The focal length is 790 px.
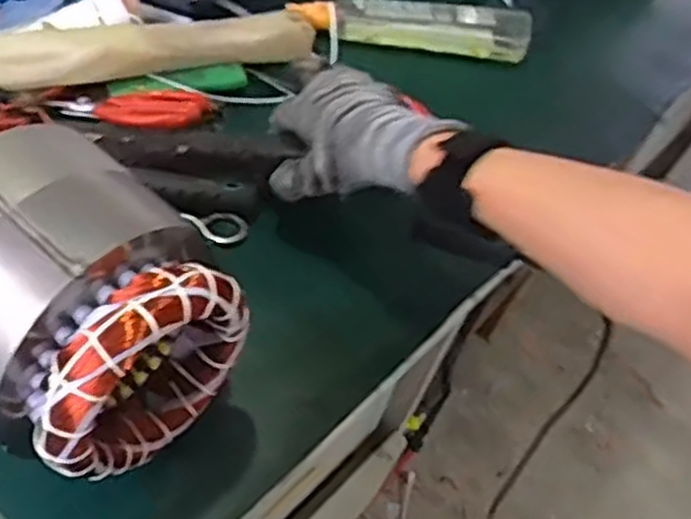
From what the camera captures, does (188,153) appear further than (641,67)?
No

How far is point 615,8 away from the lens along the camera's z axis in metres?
0.919

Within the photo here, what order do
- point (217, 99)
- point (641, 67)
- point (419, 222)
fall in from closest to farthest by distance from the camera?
point (419, 222) → point (217, 99) → point (641, 67)

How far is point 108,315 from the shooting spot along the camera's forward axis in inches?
14.02

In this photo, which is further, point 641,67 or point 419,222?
point 641,67

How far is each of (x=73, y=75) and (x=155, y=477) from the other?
1.142ft

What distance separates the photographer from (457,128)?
1.646 feet

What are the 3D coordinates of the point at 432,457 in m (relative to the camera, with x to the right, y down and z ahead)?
(0.143, 0.349, 1.394)

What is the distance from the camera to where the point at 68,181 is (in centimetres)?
40.4

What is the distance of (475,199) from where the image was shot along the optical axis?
1.599 ft

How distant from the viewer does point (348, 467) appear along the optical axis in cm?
86.4

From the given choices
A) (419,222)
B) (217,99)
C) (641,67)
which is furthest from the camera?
(641,67)

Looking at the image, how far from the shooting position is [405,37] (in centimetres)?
76.6

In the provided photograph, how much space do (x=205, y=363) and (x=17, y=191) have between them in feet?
0.464

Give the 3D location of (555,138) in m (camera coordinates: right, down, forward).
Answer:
(0.182, -0.105, 0.793)

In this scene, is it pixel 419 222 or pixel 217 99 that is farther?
pixel 217 99

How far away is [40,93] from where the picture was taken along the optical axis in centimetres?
62.1

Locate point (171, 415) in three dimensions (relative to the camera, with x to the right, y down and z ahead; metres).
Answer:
(-0.102, 0.090, 0.440)

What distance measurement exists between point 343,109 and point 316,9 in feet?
0.785

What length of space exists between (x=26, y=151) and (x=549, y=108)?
52.0 centimetres

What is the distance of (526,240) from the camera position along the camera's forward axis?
1.540 ft

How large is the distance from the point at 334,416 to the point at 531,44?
16.79 inches

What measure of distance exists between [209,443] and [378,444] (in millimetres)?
469
